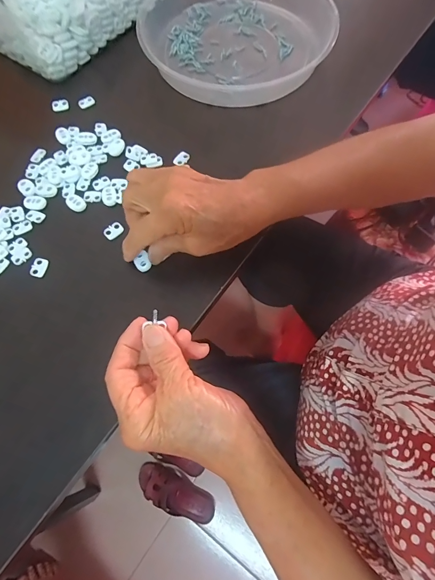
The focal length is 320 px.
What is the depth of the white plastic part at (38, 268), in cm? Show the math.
Opposite edges: (42, 258), (35, 277)
Actual span ≈ 2.0 cm
Apparent span = √((42 - 35)² + (277 - 258)²) = 20 px
Depth = focal length × actual span / apparent span = 320 × 2.0 / 20 = 32.0 cm
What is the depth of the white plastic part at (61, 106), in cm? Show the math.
Opposite edges: (51, 105), (69, 105)
Actual span ≈ 2.2 cm
Apparent span = 69 - 51 = 18 px
Depth = focal length × actual span / apparent span = 320 × 2.2 / 18 = 39.1 cm
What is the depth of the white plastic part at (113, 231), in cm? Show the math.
Opposite edges: (105, 237), (121, 224)
Actual span ≈ 2.0 cm
Apparent span = √((121 - 105)² + (237 - 224)²) = 21 px
Depth = focal length × actual span / apparent span = 320 × 2.0 / 21 = 30.5 cm
